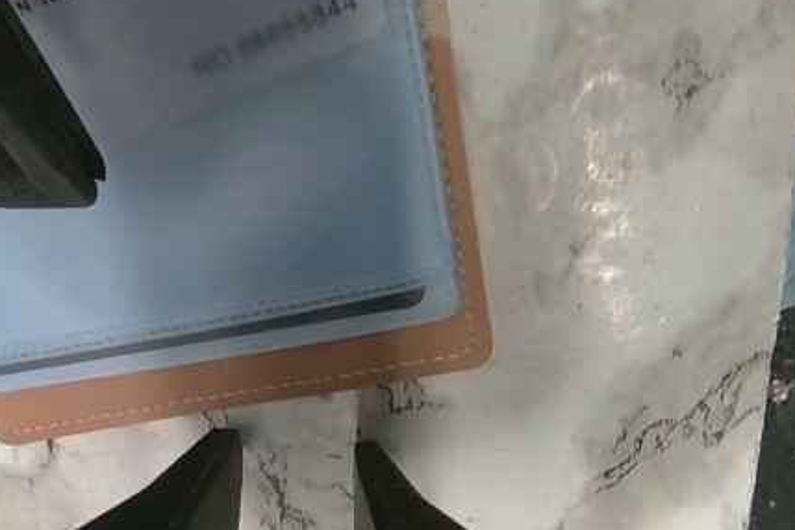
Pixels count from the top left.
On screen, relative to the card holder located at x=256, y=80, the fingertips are lower.
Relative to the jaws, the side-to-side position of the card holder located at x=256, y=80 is 0.003 metres left.
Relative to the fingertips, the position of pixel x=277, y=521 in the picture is lower.
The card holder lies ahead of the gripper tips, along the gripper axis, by 0.020 metres.
